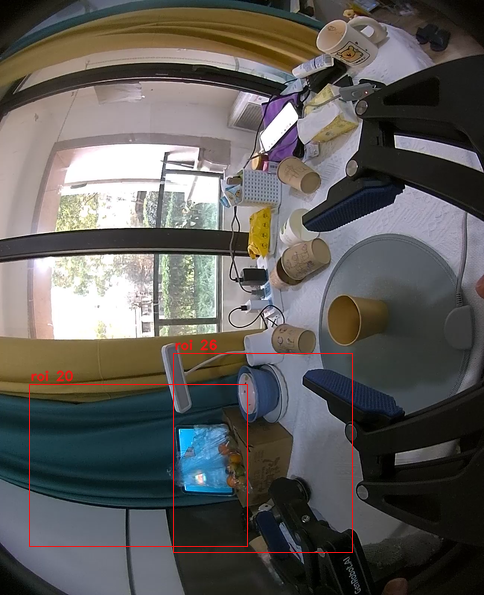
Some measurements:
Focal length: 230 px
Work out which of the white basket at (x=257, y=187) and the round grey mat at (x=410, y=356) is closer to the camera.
The round grey mat.
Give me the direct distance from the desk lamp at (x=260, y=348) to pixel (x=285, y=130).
About 59.4cm.
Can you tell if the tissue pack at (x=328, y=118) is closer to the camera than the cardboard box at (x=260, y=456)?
Yes.
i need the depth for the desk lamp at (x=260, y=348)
About 63.6cm.
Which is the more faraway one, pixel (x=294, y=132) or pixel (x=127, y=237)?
Pixel (x=127, y=237).
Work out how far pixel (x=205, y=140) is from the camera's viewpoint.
About 188.2cm.
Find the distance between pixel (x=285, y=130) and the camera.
About 45.7cm.
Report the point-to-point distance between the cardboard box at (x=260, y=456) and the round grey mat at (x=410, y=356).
About 44.0cm.
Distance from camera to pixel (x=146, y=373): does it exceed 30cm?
Yes.
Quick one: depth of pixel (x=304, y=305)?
About 52.0cm.
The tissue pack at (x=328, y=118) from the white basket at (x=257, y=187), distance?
About 29.6cm.
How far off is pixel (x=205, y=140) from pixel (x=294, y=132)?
About 194.7cm.
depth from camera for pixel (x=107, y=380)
About 49.5cm.
